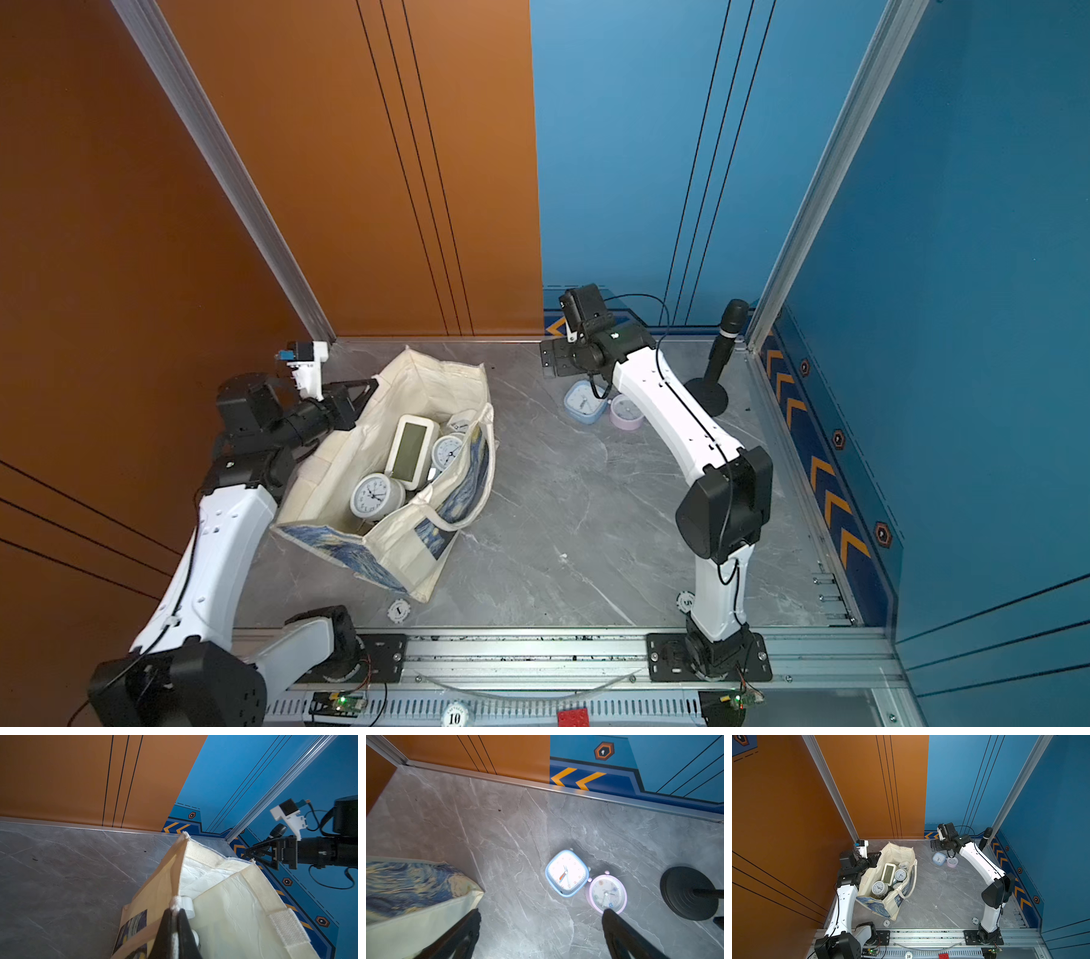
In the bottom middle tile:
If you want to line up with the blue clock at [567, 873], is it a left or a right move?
right
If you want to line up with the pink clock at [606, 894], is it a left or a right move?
right
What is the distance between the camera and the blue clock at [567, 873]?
30.2 cm
